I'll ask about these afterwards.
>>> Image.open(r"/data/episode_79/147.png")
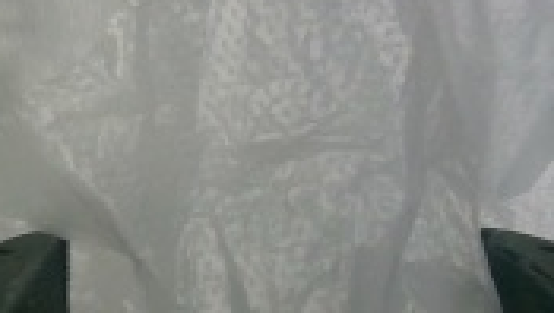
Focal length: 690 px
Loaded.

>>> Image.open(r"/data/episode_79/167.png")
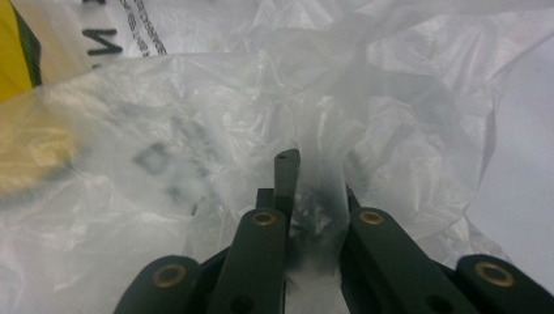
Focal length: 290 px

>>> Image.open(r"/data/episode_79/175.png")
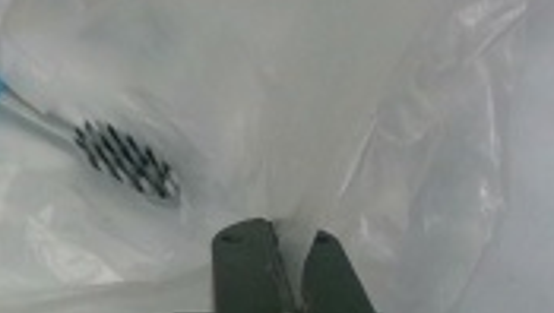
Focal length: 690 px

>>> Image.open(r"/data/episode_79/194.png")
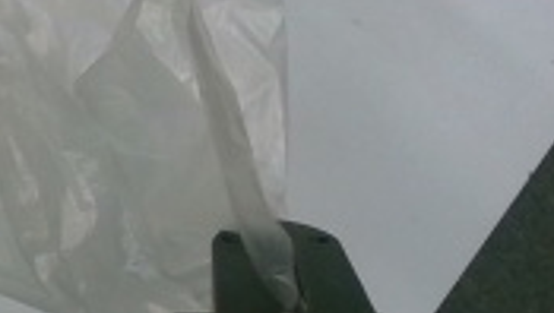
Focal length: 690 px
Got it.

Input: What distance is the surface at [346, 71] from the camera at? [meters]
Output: 0.413m
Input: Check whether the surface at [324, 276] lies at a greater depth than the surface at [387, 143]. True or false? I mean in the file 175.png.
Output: false
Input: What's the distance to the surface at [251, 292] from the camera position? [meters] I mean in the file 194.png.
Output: 0.091m
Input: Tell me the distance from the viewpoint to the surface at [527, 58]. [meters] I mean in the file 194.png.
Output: 0.443m
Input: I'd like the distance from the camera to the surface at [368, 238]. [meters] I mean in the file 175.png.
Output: 0.172m
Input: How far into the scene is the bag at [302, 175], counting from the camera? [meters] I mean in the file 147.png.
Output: 0.138m
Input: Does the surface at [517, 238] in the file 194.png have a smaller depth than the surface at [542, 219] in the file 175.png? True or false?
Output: false
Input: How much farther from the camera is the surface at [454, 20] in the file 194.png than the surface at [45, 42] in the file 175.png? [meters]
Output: 0.259m
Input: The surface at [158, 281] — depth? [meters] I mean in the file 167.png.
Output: 0.054m
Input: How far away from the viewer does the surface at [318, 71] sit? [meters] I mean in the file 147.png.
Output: 0.142m
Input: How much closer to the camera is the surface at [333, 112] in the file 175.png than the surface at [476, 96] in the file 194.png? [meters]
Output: 0.269m
